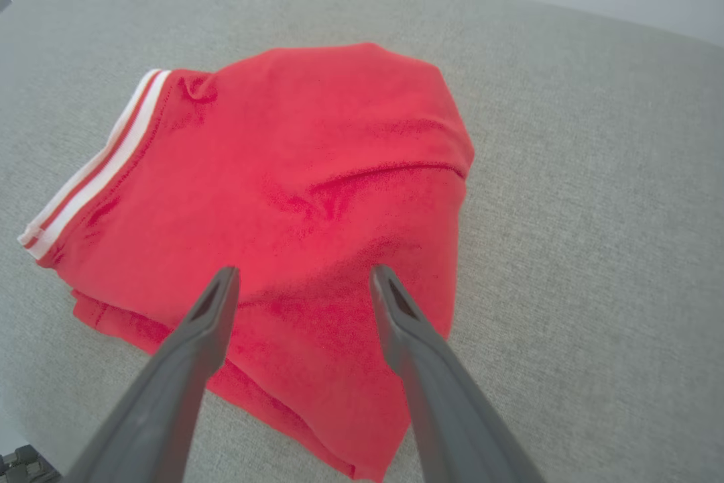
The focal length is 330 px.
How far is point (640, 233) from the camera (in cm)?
16.9
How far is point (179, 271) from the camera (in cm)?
16.4
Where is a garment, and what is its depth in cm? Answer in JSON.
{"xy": [301, 194], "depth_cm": 15.1}
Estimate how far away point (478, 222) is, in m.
0.18
